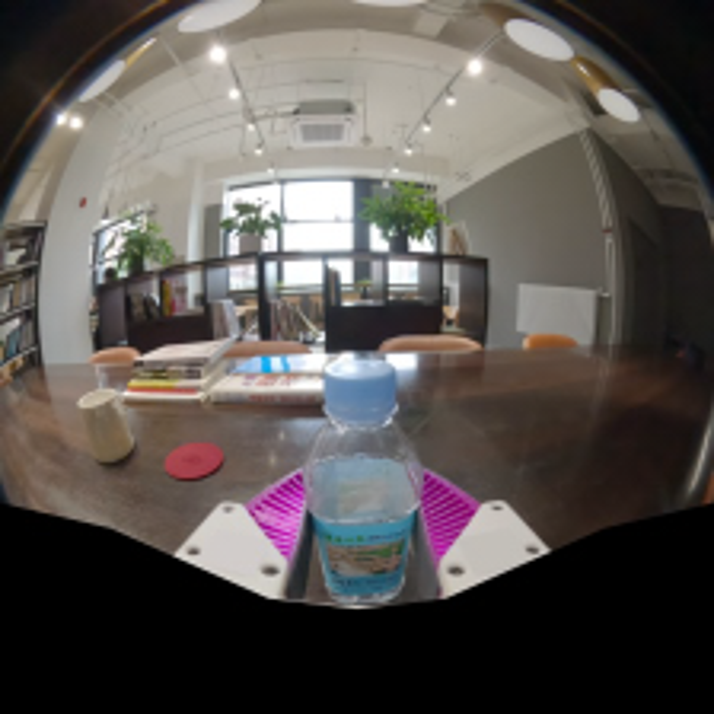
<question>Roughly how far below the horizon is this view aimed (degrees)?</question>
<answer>approximately 14 deg</answer>
